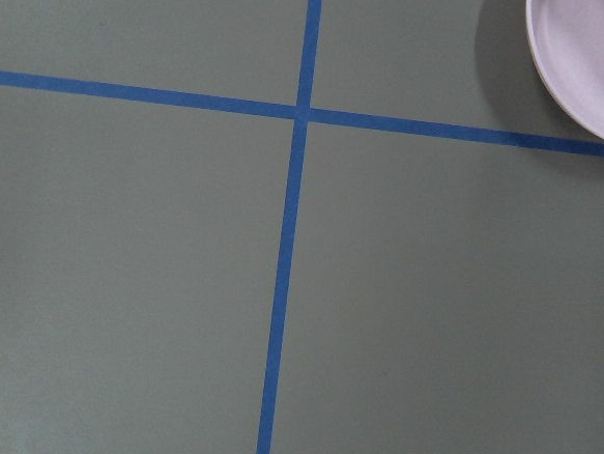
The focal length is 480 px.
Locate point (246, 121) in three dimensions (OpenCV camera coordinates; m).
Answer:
(-0.041, -0.076, 0.349)

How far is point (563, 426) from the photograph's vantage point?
1.183 feet

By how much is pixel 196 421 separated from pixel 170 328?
0.072 metres

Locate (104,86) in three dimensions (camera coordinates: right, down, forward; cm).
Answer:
(-14.2, -10.1, 34.6)

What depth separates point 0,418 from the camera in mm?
350

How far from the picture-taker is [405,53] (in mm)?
350

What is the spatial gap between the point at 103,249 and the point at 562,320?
0.343 m

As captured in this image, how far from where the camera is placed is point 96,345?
1.150 feet

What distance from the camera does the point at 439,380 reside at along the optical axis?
1.173ft

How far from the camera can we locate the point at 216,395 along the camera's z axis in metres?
0.354

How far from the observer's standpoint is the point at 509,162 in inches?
13.95

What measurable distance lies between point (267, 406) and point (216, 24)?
28.1 centimetres

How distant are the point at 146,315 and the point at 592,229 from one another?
335mm

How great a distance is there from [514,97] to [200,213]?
0.801ft

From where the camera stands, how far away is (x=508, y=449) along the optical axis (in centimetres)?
36.0

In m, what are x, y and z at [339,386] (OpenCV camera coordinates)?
(0.028, 0.118, 0.356)

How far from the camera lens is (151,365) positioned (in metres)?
0.352

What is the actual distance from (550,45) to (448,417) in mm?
281
